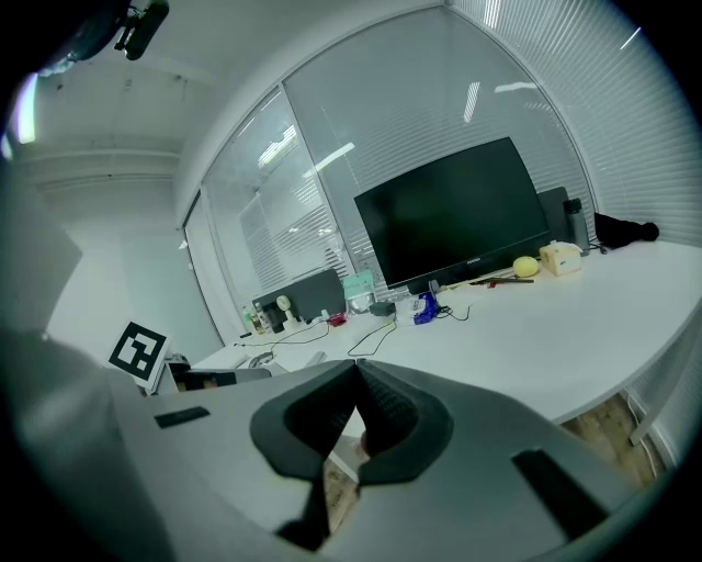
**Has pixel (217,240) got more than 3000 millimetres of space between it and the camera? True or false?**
false

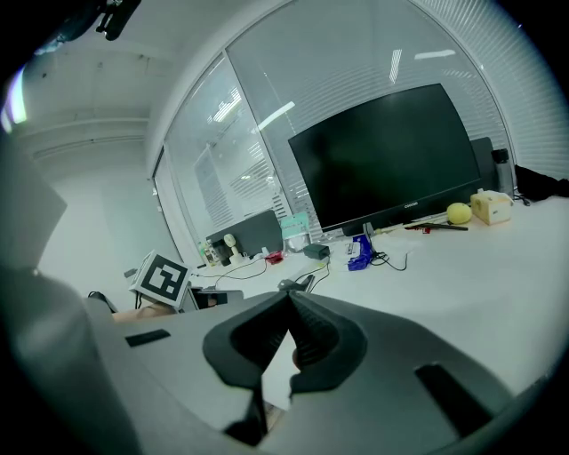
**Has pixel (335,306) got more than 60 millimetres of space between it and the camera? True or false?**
true

